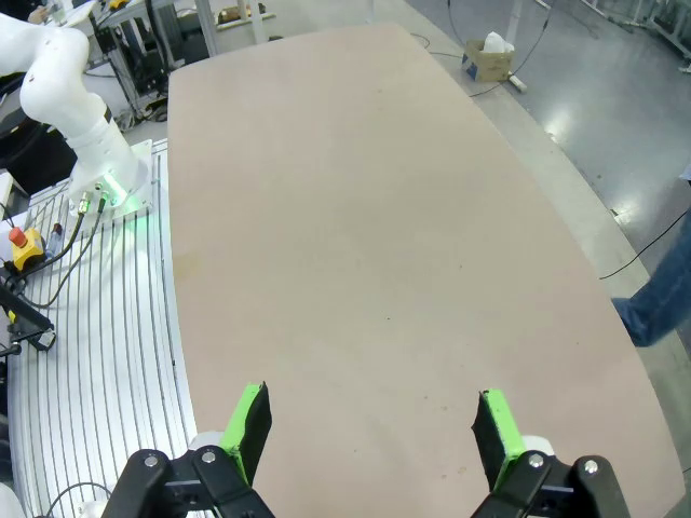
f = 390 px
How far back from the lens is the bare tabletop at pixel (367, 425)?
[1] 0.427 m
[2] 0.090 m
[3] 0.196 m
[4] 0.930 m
1
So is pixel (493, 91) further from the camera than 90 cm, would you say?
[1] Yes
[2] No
1
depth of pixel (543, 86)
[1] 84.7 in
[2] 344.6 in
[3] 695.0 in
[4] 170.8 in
1
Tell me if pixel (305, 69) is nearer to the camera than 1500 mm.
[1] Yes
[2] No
1
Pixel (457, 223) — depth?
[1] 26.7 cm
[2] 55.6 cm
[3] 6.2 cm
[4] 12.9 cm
2
